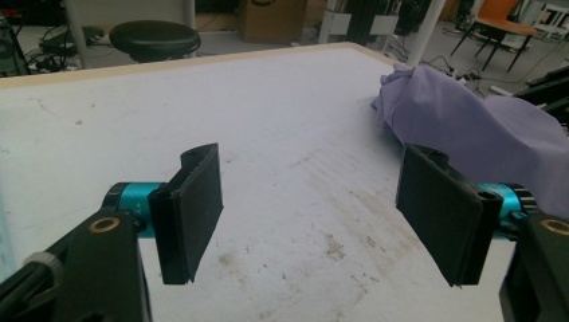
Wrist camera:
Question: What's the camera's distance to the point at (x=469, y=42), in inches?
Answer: 139

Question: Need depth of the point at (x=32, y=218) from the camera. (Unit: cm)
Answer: 19

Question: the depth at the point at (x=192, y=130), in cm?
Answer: 29

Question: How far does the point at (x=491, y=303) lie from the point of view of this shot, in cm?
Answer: 19

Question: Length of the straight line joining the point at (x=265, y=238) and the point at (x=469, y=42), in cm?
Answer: 429

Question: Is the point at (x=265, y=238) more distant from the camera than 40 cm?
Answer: No

